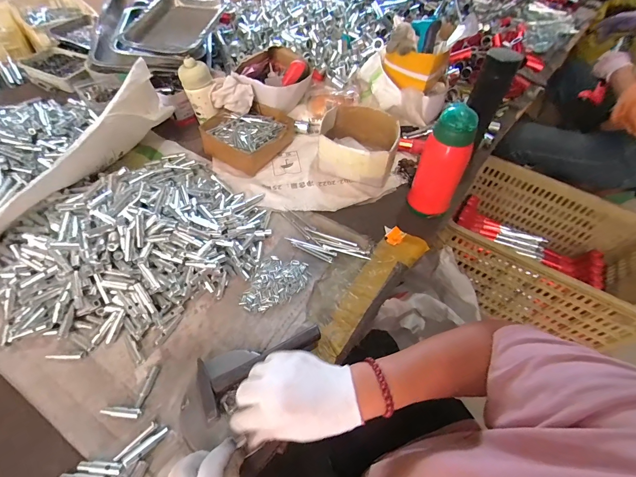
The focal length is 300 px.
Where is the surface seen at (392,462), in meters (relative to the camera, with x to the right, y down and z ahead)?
(0.092, 0.276, 0.374)

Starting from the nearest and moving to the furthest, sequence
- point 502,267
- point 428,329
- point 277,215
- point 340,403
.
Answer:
point 340,403 → point 277,215 → point 428,329 → point 502,267

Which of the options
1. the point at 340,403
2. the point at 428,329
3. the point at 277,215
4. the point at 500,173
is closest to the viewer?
the point at 340,403

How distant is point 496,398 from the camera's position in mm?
334

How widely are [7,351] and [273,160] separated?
22.10 inches

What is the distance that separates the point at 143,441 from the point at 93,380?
0.122 meters

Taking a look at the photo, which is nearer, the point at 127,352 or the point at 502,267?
the point at 127,352

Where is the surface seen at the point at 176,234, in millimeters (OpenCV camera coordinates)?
(-225, -7, 483)

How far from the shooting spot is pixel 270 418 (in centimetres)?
31.7

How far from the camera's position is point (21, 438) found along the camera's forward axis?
1.211ft

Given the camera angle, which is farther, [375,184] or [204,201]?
[375,184]

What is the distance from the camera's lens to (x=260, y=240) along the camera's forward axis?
0.558 metres

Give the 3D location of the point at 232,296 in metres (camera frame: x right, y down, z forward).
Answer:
(-0.140, 0.095, 0.500)

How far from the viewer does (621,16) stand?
1.182 meters

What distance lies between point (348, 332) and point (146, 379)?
0.288 m

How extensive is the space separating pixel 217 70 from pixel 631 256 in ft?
5.557

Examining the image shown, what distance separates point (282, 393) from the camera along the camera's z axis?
1.057ft

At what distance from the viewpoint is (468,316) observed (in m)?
0.816

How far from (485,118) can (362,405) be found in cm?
65.3

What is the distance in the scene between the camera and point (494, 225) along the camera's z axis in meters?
1.285

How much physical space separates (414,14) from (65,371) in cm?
146.2

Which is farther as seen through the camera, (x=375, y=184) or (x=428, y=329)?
(x=428, y=329)

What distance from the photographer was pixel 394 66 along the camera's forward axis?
2.352 feet
